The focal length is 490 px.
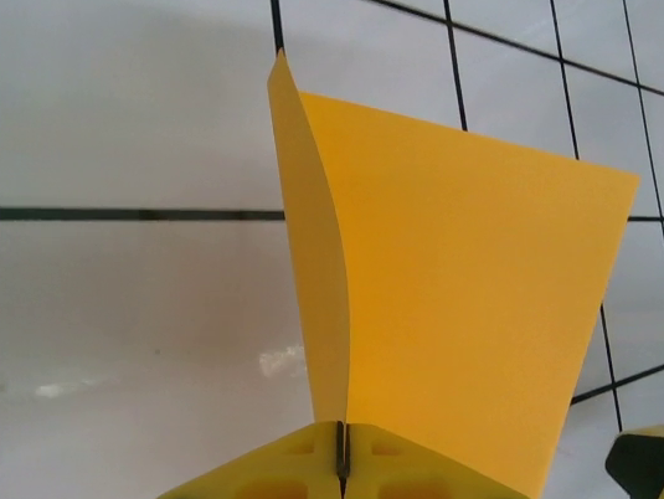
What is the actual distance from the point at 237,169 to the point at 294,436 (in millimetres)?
111

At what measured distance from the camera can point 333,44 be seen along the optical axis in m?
0.206

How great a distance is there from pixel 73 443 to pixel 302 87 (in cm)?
14.5

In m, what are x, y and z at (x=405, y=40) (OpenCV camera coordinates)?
(0.034, -0.097, 0.231)

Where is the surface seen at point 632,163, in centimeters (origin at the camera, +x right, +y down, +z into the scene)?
(20.8, -6.0, 33.8)

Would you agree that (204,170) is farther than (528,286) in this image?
Yes

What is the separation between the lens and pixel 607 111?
32.9 centimetres

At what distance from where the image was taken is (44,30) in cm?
14.6

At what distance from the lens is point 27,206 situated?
5.36 inches

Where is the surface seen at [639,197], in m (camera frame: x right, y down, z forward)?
(0.212, -0.036, 0.336)

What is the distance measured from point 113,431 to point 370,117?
4.41 inches

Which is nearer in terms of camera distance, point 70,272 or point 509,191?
point 509,191

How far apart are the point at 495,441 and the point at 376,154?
0.066m

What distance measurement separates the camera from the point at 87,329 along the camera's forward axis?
13.9cm

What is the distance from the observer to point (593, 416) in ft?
0.875

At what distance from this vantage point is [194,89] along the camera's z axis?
16.9 cm

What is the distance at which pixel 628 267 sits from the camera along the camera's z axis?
313 mm

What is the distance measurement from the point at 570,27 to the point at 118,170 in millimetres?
300

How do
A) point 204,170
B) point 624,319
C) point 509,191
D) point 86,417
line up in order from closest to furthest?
point 509,191 → point 86,417 → point 204,170 → point 624,319

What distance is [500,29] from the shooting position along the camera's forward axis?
275 millimetres

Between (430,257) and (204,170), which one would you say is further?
(204,170)

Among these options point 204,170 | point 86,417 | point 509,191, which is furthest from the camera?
point 204,170

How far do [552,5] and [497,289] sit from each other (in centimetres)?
28.8
